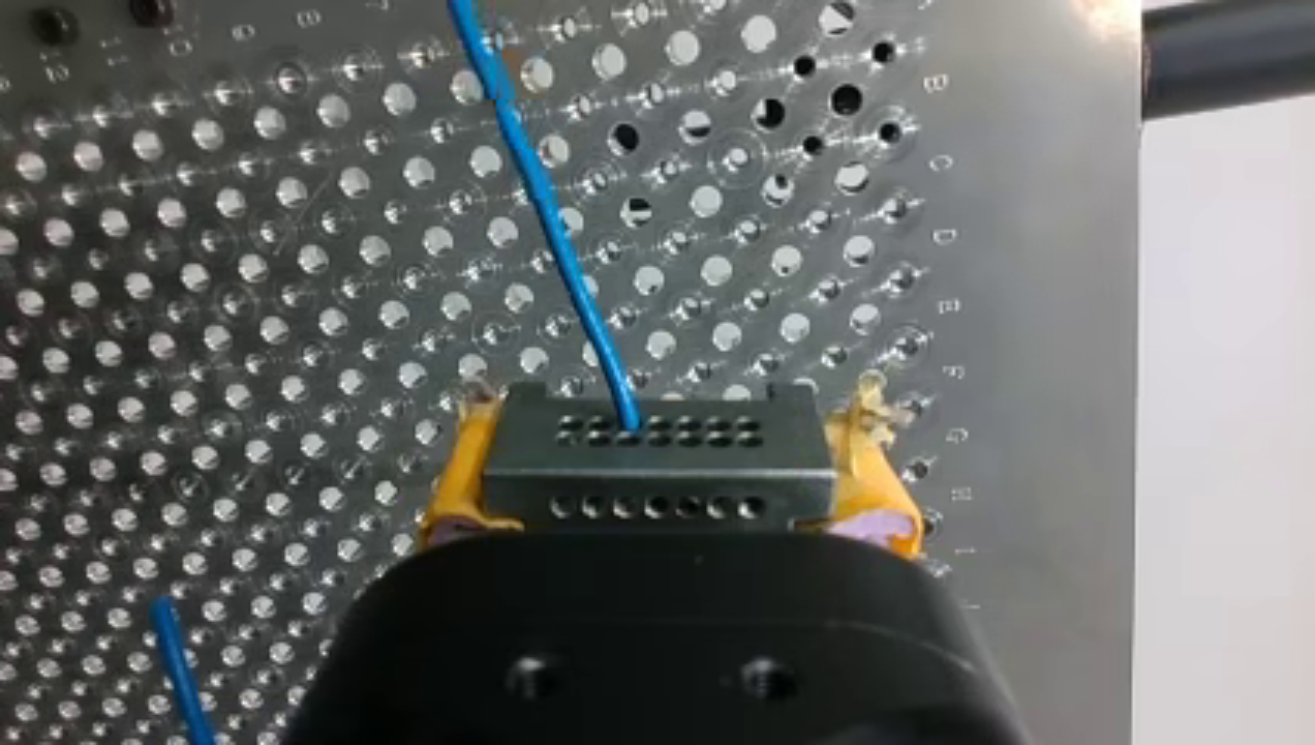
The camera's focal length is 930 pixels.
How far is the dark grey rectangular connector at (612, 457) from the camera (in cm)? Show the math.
Physical span ≈ 4.2 cm
Edges: (488, 457), (829, 457)
Span in pixels = 829 − 488 = 341 px
Depth = focal length × physical span ÷ span in pixels = 930 × 4.2 ÷ 341 = 11.5 cm
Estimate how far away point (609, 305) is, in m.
0.28
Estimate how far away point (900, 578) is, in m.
0.08
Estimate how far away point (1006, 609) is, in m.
0.30
